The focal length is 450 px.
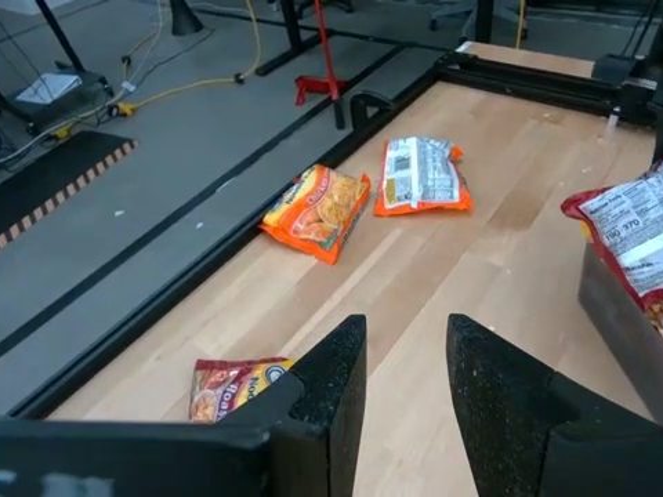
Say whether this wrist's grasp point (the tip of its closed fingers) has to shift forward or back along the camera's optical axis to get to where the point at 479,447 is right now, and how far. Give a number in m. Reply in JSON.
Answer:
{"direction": "back", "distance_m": 0.028}

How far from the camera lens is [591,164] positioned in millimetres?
589

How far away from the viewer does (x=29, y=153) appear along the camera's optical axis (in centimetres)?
264.7

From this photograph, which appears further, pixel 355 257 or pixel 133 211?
pixel 133 211

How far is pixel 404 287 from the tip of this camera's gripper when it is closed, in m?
0.391

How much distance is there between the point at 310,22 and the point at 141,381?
3.371m

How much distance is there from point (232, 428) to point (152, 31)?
14.165 feet

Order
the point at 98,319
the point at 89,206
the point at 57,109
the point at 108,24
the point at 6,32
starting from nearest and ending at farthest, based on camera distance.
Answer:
the point at 98,319, the point at 89,206, the point at 57,109, the point at 6,32, the point at 108,24

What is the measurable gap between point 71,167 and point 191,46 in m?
1.434

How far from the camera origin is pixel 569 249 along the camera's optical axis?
0.493 m

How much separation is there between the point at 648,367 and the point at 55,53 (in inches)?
155.67

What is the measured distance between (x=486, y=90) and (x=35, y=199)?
2.318 m

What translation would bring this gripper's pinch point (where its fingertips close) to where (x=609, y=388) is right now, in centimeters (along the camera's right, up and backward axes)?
(22.9, -10.5, -26.8)

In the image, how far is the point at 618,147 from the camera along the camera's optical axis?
606mm

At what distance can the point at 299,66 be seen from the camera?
9.558 feet

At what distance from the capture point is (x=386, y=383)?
0.417 metres

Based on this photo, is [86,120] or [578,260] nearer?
[578,260]

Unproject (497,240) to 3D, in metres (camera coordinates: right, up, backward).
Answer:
(0.199, 0.009, -0.520)

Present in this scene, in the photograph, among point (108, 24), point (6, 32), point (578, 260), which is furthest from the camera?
point (108, 24)

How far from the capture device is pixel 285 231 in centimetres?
55.5

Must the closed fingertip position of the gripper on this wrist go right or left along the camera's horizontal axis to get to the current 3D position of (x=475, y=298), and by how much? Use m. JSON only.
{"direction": "right", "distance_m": 0.137}

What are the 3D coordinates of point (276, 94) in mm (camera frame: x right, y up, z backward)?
(-317, 910, -2678)

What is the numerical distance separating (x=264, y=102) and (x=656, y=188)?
8.304 ft

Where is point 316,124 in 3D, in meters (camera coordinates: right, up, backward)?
(-0.072, 0.652, -2.378)

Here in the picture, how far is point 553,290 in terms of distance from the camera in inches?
18.04

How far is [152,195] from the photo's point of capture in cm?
217.8

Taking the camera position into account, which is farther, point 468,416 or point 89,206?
point 89,206
